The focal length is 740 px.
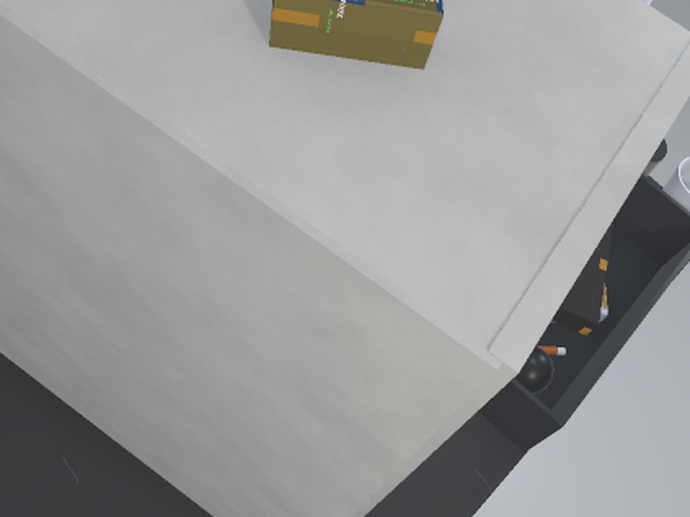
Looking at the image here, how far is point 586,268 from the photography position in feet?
3.222

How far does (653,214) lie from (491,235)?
895 millimetres

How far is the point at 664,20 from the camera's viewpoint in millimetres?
348

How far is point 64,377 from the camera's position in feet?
2.507

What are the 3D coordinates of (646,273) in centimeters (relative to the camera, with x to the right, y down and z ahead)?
(46.4, 2.3, 111.0)

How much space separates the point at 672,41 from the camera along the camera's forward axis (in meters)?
0.342

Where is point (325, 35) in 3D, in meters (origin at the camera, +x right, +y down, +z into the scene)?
(-0.007, -0.086, 0.290)

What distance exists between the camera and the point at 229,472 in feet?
2.041

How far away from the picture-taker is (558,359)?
1013 millimetres

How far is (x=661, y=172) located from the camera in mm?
2182

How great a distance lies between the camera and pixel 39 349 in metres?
0.732

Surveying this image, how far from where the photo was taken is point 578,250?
27.5 centimetres

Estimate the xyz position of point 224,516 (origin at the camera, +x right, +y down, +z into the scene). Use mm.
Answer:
(-129, 278, 801)
